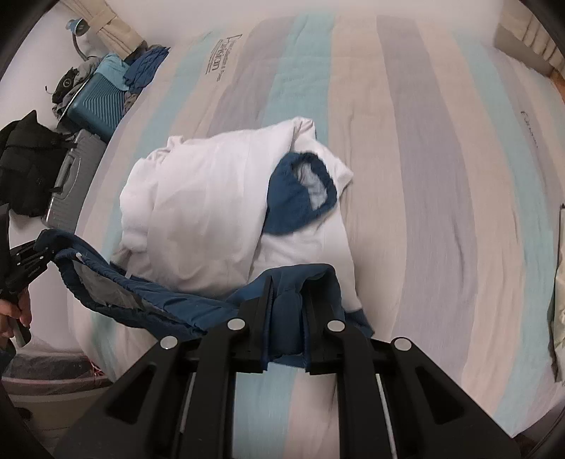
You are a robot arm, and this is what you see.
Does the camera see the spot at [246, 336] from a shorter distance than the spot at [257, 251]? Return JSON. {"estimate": true}
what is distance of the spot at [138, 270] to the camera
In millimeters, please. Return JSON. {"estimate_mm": 355}
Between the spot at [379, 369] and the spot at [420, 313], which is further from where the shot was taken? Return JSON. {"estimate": "spot at [420, 313]"}
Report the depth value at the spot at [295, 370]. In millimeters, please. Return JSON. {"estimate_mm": 254}
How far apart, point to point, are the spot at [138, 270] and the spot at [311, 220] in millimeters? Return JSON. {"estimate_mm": 353}
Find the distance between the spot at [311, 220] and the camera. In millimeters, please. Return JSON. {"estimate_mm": 274}
